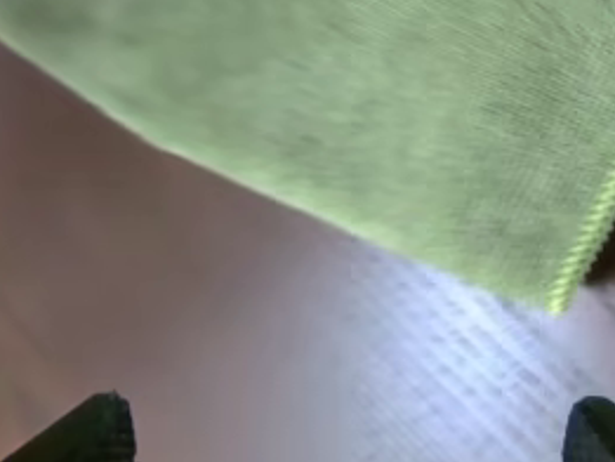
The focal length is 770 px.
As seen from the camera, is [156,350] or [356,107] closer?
[356,107]

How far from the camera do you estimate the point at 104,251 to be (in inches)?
12.24

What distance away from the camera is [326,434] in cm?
24.2

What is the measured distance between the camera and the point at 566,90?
16.4 centimetres

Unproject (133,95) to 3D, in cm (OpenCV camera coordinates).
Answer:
(-6.1, -4.8, 27.0)

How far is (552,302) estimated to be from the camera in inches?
6.81

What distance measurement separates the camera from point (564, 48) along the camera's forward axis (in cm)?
16.3

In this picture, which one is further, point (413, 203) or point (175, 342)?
point (175, 342)

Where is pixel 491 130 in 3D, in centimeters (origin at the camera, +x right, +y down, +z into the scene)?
(4.3, -2.4, 17.7)

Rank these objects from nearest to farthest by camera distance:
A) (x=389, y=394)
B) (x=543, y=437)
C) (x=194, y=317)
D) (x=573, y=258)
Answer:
(x=573, y=258), (x=543, y=437), (x=389, y=394), (x=194, y=317)

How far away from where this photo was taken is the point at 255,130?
230 mm

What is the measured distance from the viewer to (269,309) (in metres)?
0.251

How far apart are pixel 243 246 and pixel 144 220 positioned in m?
0.054

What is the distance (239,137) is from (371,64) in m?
0.054

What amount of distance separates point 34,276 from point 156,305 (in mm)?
91

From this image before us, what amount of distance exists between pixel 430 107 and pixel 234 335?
0.115 meters

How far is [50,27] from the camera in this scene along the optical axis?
11.94 inches

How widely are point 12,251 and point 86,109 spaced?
3.81 inches

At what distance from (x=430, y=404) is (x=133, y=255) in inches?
5.41

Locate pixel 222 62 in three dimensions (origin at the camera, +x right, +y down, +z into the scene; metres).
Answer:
(-0.026, -0.053, 0.239)

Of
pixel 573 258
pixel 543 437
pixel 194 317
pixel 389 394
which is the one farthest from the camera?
pixel 194 317

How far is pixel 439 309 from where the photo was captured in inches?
8.08

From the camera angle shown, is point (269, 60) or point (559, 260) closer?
point (559, 260)
